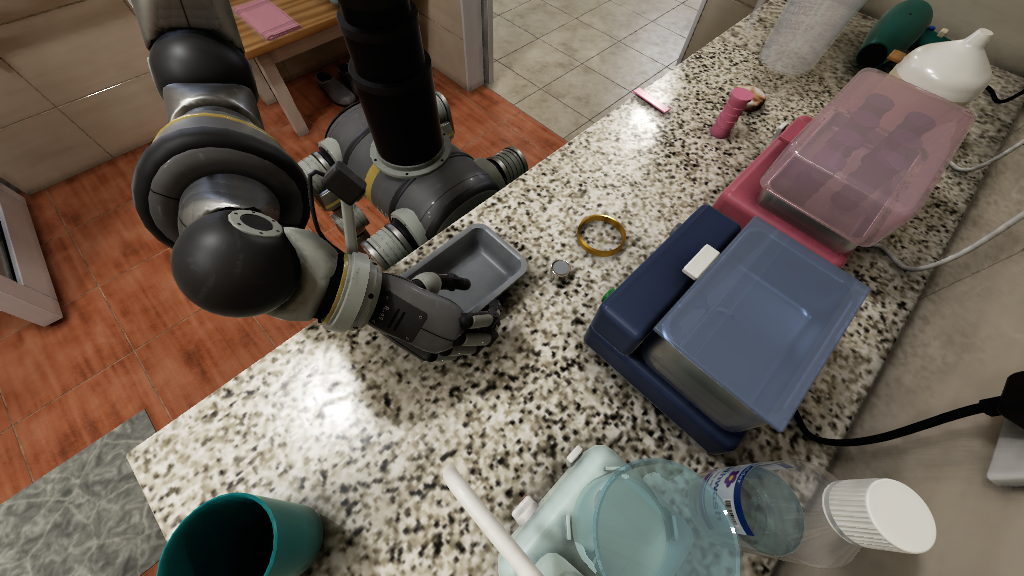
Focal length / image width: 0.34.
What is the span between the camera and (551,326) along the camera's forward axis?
43.2cm

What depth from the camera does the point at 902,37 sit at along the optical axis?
2.134 feet

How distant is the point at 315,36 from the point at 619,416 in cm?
189.4

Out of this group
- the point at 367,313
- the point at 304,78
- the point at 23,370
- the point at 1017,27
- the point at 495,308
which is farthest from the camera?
the point at 304,78

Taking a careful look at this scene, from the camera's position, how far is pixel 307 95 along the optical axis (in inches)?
76.06

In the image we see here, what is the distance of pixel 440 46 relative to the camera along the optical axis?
6.312ft

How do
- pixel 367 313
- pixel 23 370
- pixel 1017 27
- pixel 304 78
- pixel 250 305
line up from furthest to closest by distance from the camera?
pixel 304 78
pixel 23 370
pixel 1017 27
pixel 367 313
pixel 250 305

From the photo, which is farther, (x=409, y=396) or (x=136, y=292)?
(x=136, y=292)

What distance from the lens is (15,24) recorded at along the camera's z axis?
1.275 metres

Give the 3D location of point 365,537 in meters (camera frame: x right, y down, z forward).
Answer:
(-0.127, 0.217, 0.330)

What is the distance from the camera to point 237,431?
0.368 m

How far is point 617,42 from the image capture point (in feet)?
7.414

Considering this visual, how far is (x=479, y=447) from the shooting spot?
36.8 centimetres

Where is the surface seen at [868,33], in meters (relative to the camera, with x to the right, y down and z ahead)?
(0.649, -0.463, 0.692)

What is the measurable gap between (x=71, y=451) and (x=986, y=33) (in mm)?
2144

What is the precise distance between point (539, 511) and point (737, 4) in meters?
1.225

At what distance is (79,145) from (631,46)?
8.902ft

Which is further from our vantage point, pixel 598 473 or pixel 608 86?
pixel 608 86

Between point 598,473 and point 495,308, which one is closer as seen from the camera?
point 598,473

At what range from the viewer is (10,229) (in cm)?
134.7

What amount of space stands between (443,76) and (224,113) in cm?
197.9

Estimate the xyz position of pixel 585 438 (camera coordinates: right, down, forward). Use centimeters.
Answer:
(7.3, 14.8, 37.5)

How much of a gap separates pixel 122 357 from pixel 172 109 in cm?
137.8
